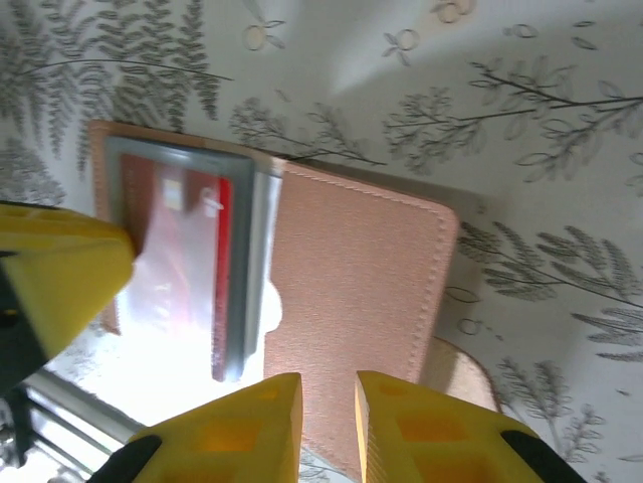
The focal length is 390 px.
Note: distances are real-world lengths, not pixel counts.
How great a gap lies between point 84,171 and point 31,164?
0.133 feet

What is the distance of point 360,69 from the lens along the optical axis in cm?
12.0

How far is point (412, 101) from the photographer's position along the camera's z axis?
117 millimetres

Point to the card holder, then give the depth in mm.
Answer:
[351,302], 131 mm

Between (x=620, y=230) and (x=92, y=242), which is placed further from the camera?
(x=92, y=242)

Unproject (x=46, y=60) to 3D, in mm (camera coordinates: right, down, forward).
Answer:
(-125, -81, 175)

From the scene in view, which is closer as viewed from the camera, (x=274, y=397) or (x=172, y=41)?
(x=274, y=397)

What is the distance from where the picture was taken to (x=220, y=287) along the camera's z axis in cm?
14.9

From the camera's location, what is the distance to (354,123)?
0.13 metres

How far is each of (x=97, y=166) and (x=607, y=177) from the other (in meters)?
0.19

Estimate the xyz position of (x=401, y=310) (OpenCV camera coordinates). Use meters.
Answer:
(0.024, 0.022, 0.124)

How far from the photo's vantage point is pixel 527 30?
3.95 inches

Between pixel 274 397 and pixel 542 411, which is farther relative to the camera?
pixel 542 411

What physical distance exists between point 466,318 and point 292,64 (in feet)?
0.33

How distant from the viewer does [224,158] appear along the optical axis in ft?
0.45

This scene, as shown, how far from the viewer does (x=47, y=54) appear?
0.17m

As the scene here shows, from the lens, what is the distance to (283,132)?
0.14m

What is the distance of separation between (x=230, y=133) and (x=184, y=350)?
9.8 cm
